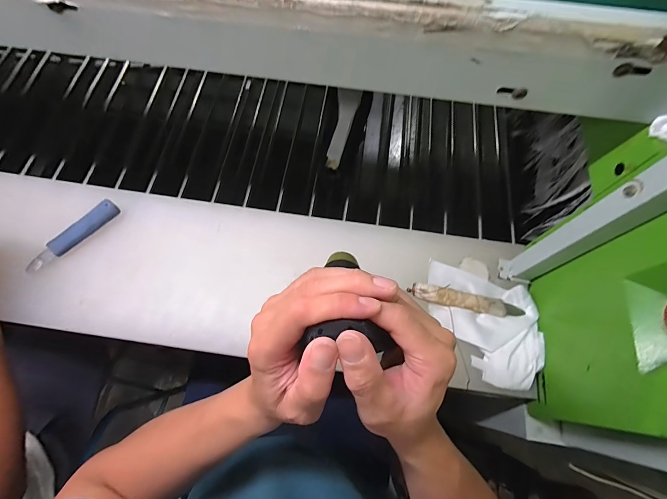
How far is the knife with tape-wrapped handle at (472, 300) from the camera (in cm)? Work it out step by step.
Edge pixels: (408, 287), (524, 313)
True span parallel to the image plane ~ 18.2 cm
Span in the image = sqrt((524 - 408)**2 + (313 - 287)**2) = 119 px
Focal length ~ 330 px
Distance = focal length * true span / span in the image = 330 * 18.2 / 119 = 50.5 cm
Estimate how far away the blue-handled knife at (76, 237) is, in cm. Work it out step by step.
Edge pixels: (26, 270), (115, 204)
True span parallel to the image plane ~ 18.1 cm
Span in the image = sqrt((115 - 26)**2 + (270 - 204)**2) = 111 px
Distance = focal length * true span / span in the image = 330 * 18.1 / 111 = 53.8 cm
